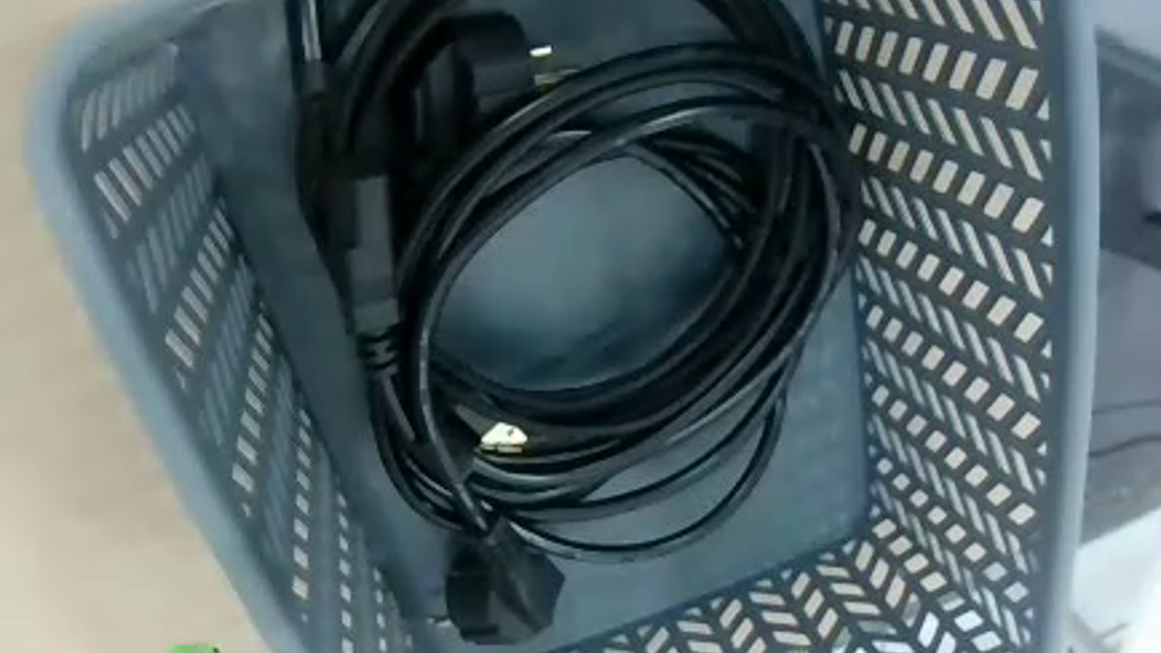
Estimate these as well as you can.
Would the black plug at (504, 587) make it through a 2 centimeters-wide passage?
no
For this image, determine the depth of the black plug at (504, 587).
about 33.1 centimeters
